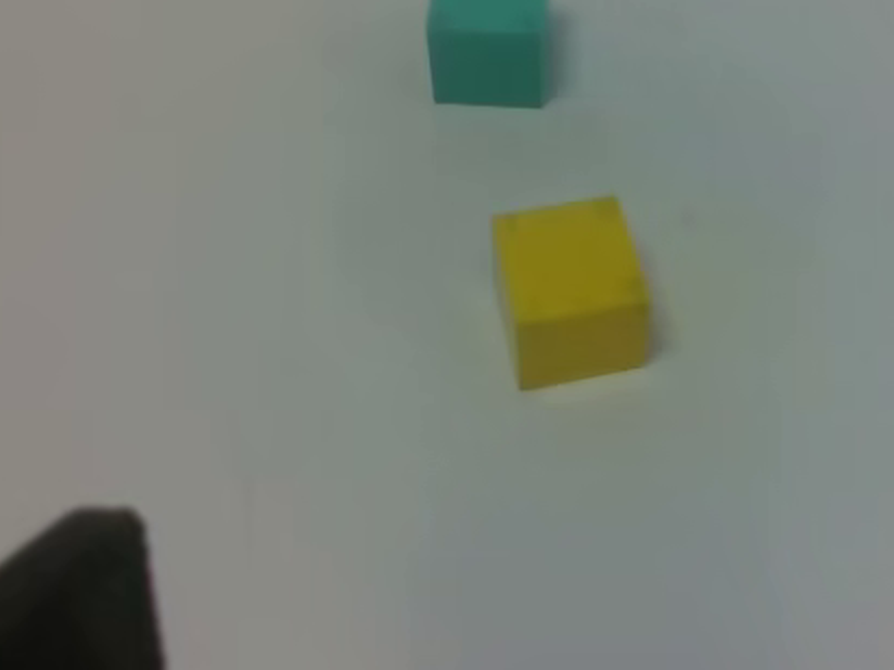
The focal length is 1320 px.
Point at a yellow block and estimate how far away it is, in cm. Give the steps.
Position in the image: (569, 287)
Edges: (559, 206), (591, 376)
Apparent size = sqrt((591 - 559)^2 + (376 - 206)^2) = 173 px
Actual size ≈ 5.5 cm
Distance from the camera = focal length * actual size / apparent size = 1320 * 5.5 / 173 = 42.0 cm
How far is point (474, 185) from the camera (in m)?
0.47
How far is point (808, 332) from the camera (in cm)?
43.4
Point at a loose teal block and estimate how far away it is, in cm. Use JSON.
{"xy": [491, 22], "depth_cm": 47.1}
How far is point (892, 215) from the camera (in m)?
0.47
